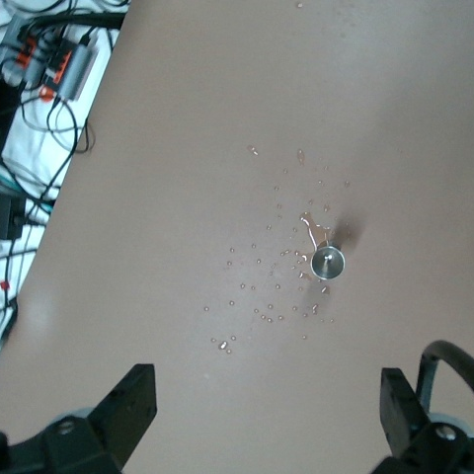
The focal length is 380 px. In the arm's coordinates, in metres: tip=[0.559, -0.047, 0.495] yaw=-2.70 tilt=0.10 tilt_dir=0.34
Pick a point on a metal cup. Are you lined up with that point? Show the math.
Metal cup: at (327, 261)
Where the gripper would land: (314, 262)
Gap right in the image ≈ 0.019 m
Gap up in the image ≈ 0.001 m
Image right, in the arm's axes = (cos(yaw), sin(yaw)) = (cos(-2.70), sin(-2.70)) = (-0.904, -0.427)
Image up, in the arm's axes = (-sin(yaw), cos(yaw)) = (0.427, -0.904)
Move = gap right * image right + gap up * image up = 0.019 * (-0.904, -0.427) + 0.001 * (0.427, -0.904) = (-0.017, -0.009) m
New position = tip + move = (0.559, -0.047) + (-0.017, -0.009) = (0.542, -0.056) m
Distance to move = sqrt((-0.017)^2 + (-0.009)^2) = 0.019 m
Lined up (within 0.02 m)? 0.019 < 0.02, so yes
